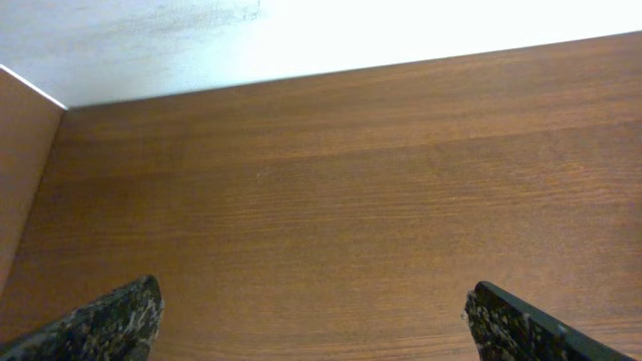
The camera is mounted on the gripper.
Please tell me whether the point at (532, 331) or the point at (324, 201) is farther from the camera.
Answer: Given the point at (532, 331) and the point at (324, 201), the farther one from the lens is the point at (324, 201).
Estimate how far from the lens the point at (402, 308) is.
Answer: Relative to the camera, the point at (402, 308) sits at a depth of 379mm.
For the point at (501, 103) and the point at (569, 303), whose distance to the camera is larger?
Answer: Seen from the camera, of the point at (501, 103) and the point at (569, 303) the further one is the point at (501, 103).
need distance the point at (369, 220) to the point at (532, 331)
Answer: The distance from the point at (369, 220) to the point at (532, 331) is 356mm.
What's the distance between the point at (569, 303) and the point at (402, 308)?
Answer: Measured point to point, the point at (569, 303) and the point at (402, 308) are 180mm apart.
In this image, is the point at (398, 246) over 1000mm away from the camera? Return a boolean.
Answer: false
